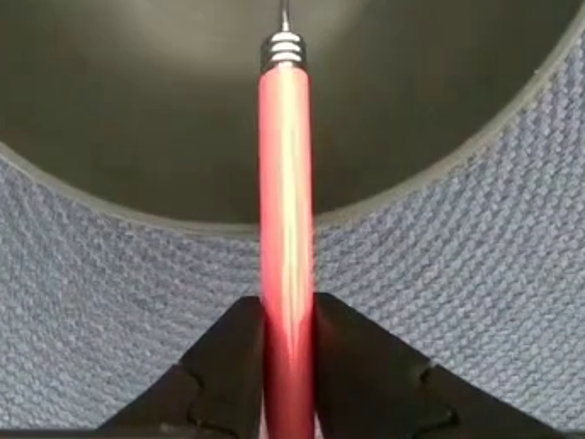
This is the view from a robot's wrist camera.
The vector from the red-handled fork at (286,167) to the point at (281,43) has a length of 2.2 centimetres.
In this image, the depth of the red-handled fork at (286,167) is roughly 9.3 centimetres.
Of the point at (405,237) and the point at (274,239), the one in front from the camera's view is the point at (274,239).
In this image, the depth of the point at (342,205) is roughly 10.8 centimetres.
The picture puts the point at (281,43) at a depth of 9.7 centimetres.
